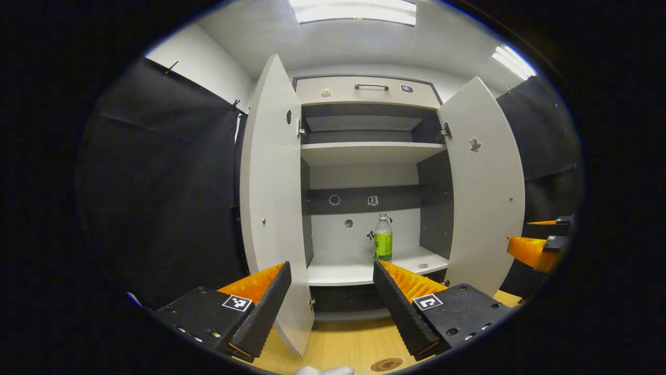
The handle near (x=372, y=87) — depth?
About 44.5 centimetres
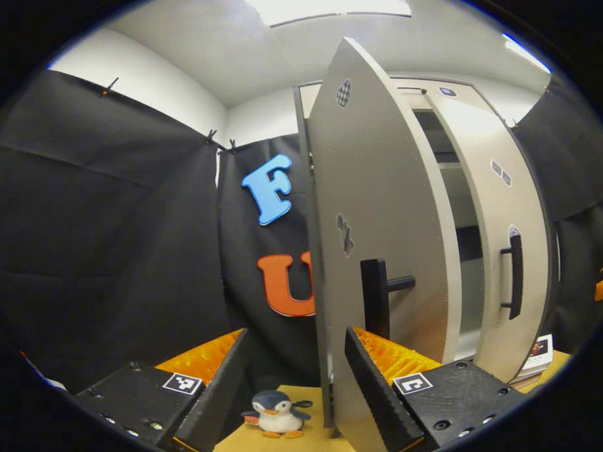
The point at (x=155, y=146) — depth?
About 70.5 centimetres
